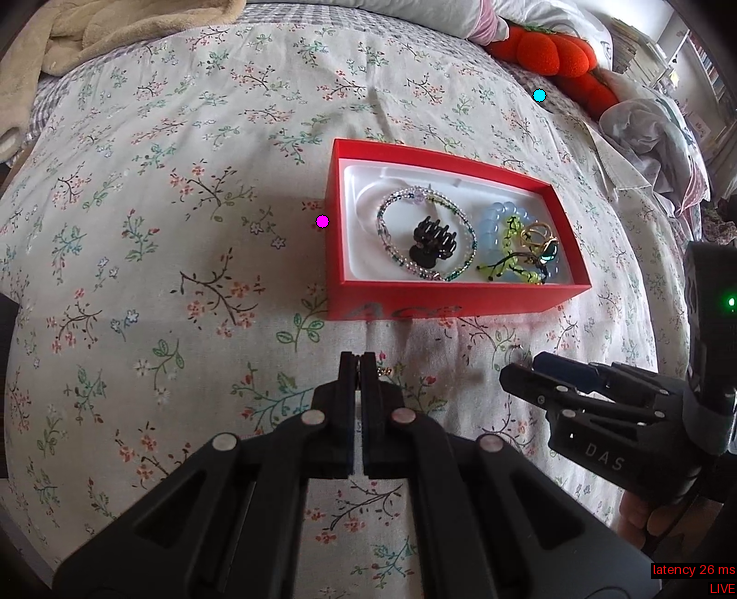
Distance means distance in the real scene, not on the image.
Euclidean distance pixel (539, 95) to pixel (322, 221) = 63.3 cm
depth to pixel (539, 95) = 42.6 cm
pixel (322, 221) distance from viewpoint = 19.2 cm
